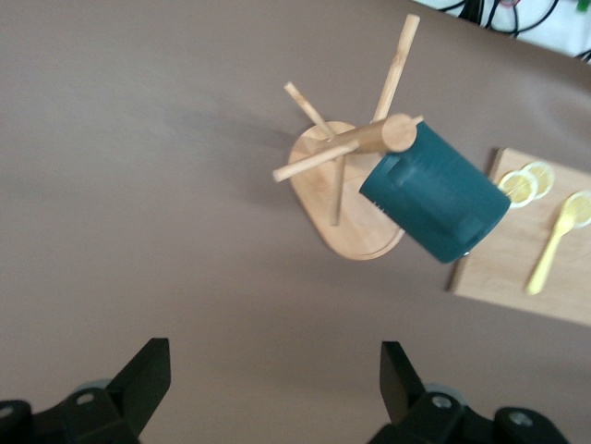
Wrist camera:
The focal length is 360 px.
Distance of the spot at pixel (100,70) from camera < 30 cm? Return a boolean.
False
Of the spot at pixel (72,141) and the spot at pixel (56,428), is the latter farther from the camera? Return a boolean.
False
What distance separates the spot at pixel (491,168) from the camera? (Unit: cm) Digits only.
55.5
